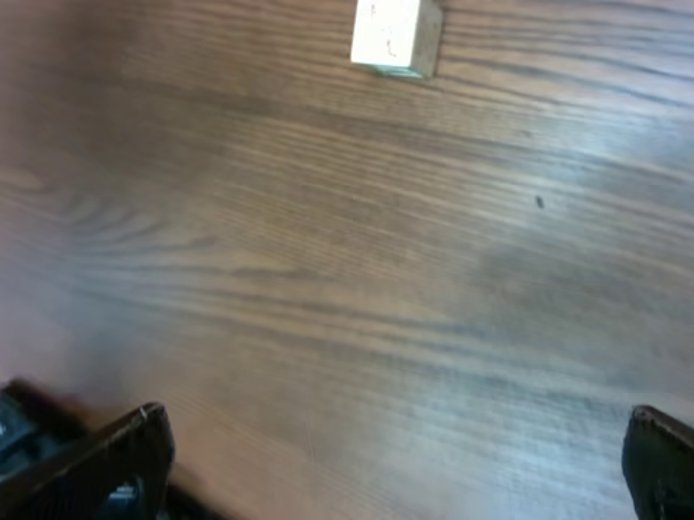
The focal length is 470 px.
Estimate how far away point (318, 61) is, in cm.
25.3
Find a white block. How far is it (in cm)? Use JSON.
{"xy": [396, 23], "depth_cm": 19.9}
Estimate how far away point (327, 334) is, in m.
0.278
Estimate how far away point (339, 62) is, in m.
0.247
